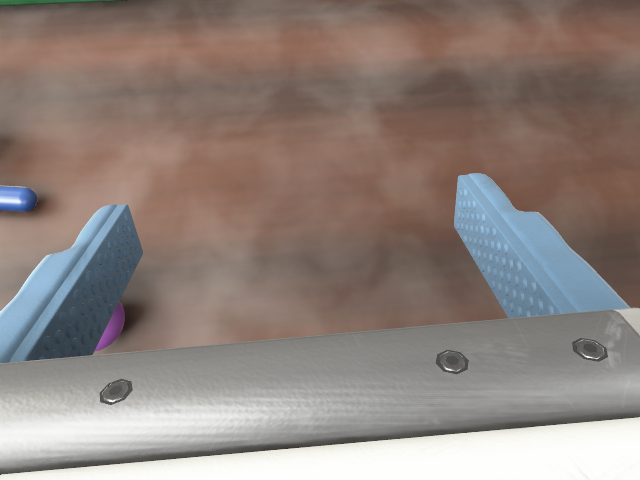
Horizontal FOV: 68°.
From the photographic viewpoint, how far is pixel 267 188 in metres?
0.246

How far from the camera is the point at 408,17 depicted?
0.970 ft

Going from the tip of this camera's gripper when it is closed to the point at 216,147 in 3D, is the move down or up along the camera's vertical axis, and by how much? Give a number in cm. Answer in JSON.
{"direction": "up", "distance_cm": 4.1}

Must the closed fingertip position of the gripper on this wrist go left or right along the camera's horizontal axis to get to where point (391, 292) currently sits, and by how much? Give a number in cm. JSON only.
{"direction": "right", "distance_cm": 4.3}

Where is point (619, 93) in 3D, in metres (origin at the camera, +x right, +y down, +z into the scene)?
(0.180, -0.088, 0.284)

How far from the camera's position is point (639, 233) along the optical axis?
25.0 centimetres

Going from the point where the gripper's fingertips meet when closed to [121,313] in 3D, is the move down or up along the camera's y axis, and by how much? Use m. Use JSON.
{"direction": "down", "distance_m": 0.040}

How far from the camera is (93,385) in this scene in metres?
0.072

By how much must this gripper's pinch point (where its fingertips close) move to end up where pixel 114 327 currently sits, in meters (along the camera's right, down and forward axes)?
(-0.078, 0.045, 0.035)

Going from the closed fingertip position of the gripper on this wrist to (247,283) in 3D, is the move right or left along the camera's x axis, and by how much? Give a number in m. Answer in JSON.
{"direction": "left", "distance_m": 0.027}

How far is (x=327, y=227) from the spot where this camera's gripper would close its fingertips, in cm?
7.8

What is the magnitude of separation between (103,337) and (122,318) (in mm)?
11

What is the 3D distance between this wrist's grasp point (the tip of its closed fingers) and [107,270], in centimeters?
6.2

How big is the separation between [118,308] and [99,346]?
17 mm

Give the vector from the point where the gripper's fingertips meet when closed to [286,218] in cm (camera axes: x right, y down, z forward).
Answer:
(-0.9, -0.2, 7.7)

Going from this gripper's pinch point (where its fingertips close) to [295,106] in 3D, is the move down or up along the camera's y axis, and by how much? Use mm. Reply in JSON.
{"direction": "up", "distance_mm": 66}

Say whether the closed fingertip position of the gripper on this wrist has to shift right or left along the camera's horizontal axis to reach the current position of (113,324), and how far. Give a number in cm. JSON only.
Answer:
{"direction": "left", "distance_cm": 7.8}

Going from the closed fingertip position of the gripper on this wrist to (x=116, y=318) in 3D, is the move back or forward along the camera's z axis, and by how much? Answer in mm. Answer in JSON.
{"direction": "forward", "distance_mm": 36}

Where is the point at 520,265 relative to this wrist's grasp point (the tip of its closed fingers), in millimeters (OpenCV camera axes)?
(57, 15, -49)
